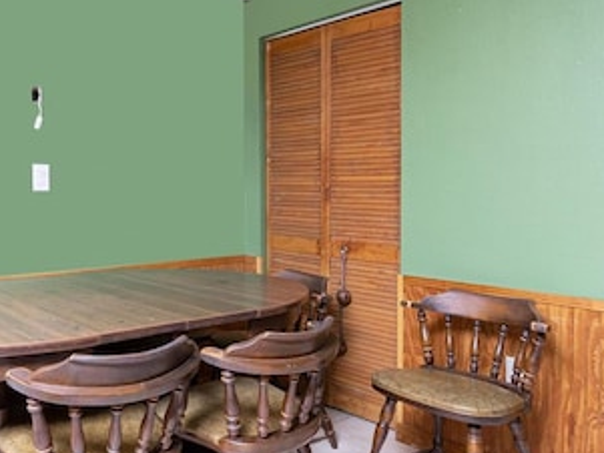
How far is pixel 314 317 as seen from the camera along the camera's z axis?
288 cm

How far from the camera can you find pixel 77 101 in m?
2.92

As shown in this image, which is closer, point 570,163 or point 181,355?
point 181,355

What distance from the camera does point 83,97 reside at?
295 cm

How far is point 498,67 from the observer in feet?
8.89

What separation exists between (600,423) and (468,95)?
1.44 meters

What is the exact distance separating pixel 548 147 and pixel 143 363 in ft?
6.36

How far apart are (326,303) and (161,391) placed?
1.52 metres

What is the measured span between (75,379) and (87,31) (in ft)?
7.35

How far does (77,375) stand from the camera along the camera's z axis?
1.37m

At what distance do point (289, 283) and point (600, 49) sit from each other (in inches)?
60.6

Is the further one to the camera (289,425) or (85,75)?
(85,75)

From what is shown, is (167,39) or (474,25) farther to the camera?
(167,39)

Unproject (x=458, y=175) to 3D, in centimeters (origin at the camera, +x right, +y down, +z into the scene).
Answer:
(69, -24, 285)

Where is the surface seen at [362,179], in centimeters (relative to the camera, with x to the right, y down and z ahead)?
(30, -26, 327)

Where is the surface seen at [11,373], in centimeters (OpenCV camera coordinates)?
(-74, 38, 136)

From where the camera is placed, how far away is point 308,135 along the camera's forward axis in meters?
3.52

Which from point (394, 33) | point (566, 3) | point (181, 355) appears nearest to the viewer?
point (181, 355)

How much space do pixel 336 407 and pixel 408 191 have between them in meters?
1.36

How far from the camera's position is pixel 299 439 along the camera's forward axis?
1.83 m

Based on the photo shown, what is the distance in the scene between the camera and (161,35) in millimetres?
3358

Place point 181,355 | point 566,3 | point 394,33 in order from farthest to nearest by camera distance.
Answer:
point 394,33
point 566,3
point 181,355

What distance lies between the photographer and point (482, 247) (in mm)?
2802
